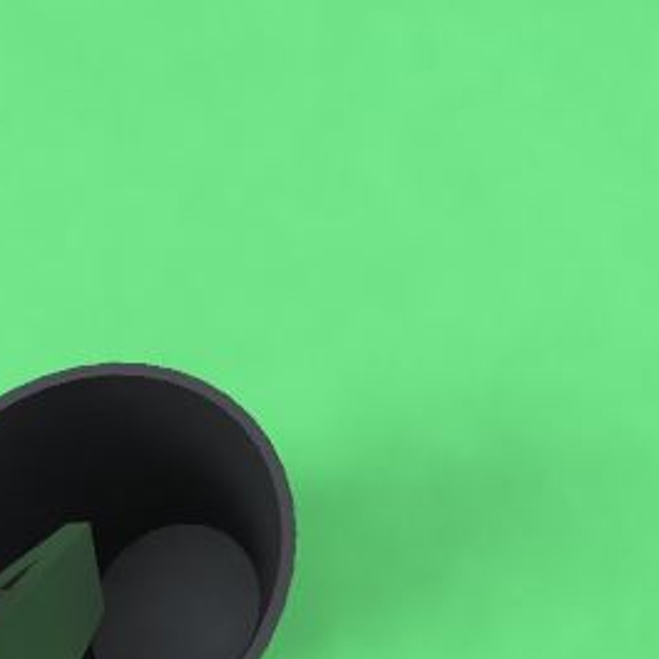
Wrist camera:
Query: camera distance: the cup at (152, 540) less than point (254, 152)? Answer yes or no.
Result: Yes
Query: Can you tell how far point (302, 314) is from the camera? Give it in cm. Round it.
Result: 32 cm
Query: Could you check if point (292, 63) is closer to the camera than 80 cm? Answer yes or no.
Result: Yes
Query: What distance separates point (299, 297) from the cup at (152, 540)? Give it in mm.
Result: 101 mm
